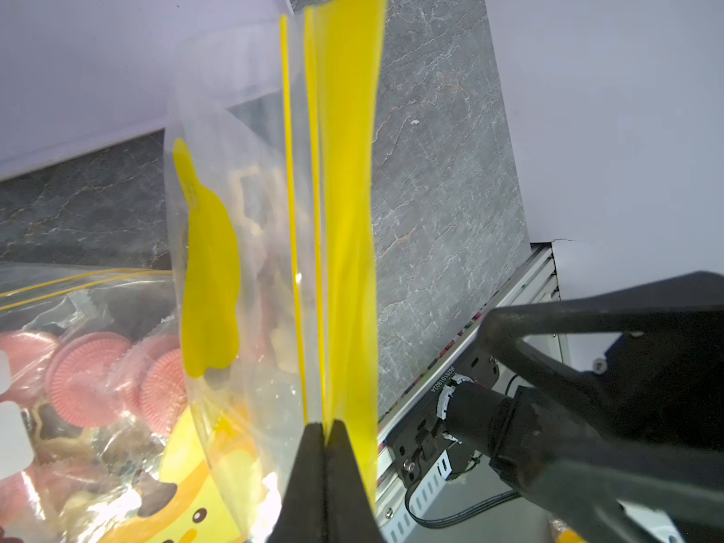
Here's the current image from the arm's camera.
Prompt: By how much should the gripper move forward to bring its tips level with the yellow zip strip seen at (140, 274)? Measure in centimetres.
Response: Estimated 10.6 cm.

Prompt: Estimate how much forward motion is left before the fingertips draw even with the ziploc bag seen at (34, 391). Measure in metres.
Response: 0.037 m ahead.

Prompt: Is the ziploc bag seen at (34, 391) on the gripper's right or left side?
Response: Going by the photo, left.

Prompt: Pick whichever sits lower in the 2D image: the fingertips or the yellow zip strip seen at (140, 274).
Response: In the 2D image, the fingertips appear lower than the yellow zip strip seen at (140, 274).

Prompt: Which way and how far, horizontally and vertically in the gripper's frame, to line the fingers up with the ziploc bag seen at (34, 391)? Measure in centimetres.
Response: Aligning the claw with the ziploc bag seen at (34, 391) in the gripper's frame takes 12.8 cm left and 2.1 cm down.

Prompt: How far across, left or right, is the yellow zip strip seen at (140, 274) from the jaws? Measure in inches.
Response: 4.4 in left to line up with the yellow zip strip seen at (140, 274).

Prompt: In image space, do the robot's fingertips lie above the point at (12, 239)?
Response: No.

